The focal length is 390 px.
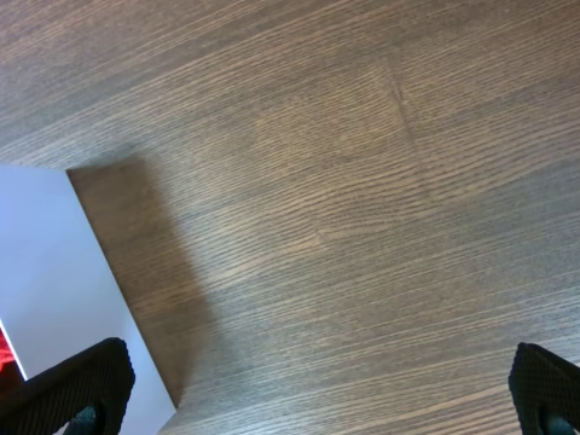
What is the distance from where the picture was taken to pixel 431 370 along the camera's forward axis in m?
0.247

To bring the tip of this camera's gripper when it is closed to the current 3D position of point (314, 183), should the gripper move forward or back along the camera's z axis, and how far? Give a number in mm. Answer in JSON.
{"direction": "forward", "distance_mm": 162}

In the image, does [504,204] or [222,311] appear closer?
[504,204]

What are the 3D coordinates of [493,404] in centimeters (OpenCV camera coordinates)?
(13.1, 12.0, 24.1)

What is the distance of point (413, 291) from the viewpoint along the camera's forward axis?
24.7 centimetres

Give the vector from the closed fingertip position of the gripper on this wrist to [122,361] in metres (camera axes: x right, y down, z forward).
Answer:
(-0.046, -0.001, 0.000)

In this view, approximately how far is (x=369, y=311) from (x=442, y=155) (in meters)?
0.111

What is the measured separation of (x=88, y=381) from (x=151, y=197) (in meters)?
0.211

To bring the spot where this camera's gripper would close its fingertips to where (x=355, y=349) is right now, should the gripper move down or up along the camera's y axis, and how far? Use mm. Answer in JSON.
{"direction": "down", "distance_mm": 53}

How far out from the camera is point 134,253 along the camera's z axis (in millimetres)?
284

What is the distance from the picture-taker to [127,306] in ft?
0.938

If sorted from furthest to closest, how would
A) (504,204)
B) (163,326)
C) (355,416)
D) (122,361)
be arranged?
1. (163,326)
2. (355,416)
3. (504,204)
4. (122,361)

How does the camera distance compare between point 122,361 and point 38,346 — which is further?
point 38,346

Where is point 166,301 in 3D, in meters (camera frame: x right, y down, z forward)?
(-0.086, 0.059, 0.281)

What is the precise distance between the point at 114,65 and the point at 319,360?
247 millimetres

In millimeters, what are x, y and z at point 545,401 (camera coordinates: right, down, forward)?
(53, 38, 77)

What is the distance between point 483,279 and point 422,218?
2.16 inches

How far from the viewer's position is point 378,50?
24.5 centimetres

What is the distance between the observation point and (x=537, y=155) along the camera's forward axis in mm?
229

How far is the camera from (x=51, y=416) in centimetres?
7.2

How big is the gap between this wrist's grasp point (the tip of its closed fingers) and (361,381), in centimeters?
18.3

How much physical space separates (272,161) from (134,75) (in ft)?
0.375

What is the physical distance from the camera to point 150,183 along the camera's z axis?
279mm

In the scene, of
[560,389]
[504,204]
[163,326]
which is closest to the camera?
[560,389]

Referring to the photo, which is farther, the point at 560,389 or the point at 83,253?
the point at 83,253

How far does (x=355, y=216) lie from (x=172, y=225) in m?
0.126

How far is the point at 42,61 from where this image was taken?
0.291 m
